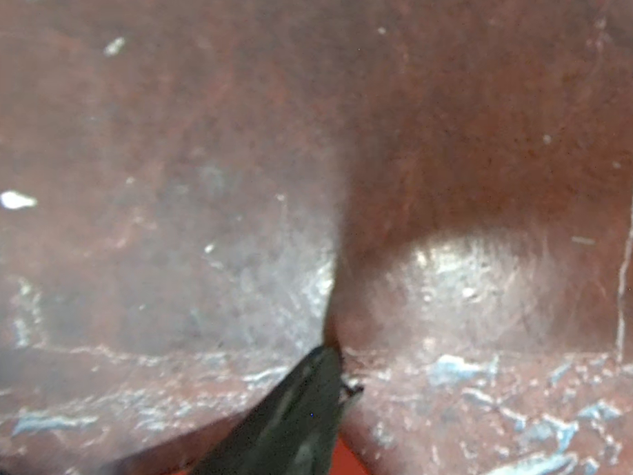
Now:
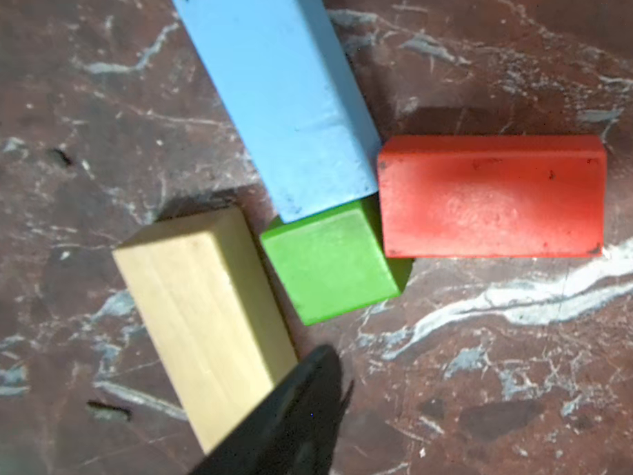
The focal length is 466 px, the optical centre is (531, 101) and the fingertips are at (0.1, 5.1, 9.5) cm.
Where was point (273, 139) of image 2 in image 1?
out of view
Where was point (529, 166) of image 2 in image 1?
out of view
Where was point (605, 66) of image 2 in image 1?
[241, 366]
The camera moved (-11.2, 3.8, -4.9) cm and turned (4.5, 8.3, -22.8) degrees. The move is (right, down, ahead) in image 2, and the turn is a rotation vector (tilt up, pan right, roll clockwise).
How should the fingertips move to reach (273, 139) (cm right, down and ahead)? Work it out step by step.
Match in image 1: out of view, so can't triangulate
Depth ≈ 12.0 cm
Right of the camera = (x − centre x) × depth / focal length = (273 − 531) × 12.0 / 466 = -6.6 cm
Down from the camera = (y − centre y) × depth / focal length = (139 − 101) × 12.0 / 466 = 1.0 cm
From the fingertips = (right, down, depth) − fingertips = (-6.6, 1.0, 12.0) − (0.1, 5.1, 9.5) = (-6.7, -4.1, 2.5) cm
Between the fingers? no
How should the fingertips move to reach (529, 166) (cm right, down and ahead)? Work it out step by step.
Match in image 1: out of view, so can't triangulate
Depth ≈ 12.3 cm
Right of the camera = (x − centre x) × depth / focal length = (529 − 531) × 12.3 / 466 = -0.1 cm
Down from the camera = (y − centre y) × depth / focal length = (166 − 101) × 12.3 / 466 = 1.7 cm
From the fingertips = (right, down, depth) − fingertips = (-0.1, 1.7, 12.3) − (0.1, 5.1, 9.5) = (-0.2, -3.4, 2.8) cm
Between the fingers? no
